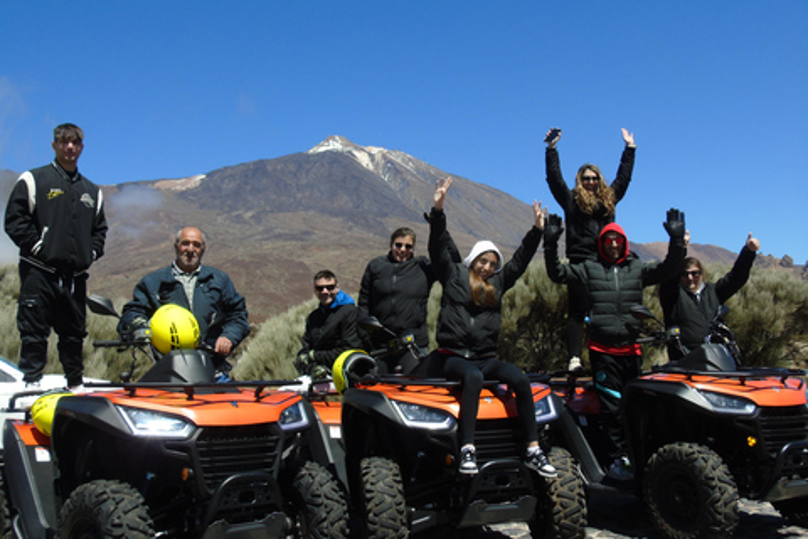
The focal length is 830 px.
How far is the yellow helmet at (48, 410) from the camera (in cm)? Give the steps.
Opposite edges: (68, 390), (45, 436)
Physical size ~ 29.1 cm
Apparent size = sqrt((68 - 45)**2 + (436 - 390)**2) = 51 px
Depth = focal length * physical size / apparent size = 830 * 29.1 / 51 = 473.6 cm
